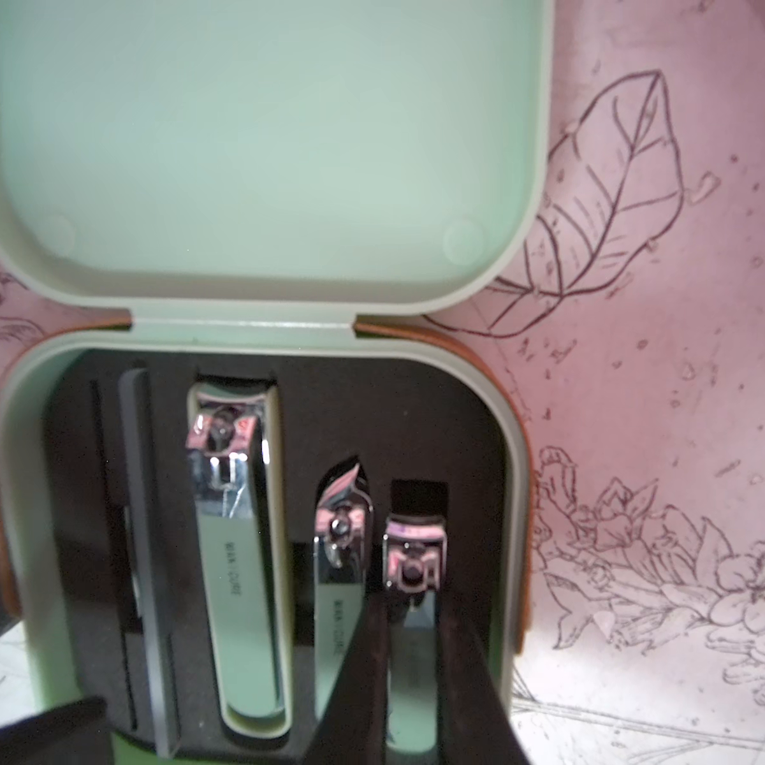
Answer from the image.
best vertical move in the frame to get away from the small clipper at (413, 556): down
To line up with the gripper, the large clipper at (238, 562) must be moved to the right in this image.
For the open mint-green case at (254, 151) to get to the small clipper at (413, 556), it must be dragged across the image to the right.
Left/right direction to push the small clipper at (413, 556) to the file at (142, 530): left.
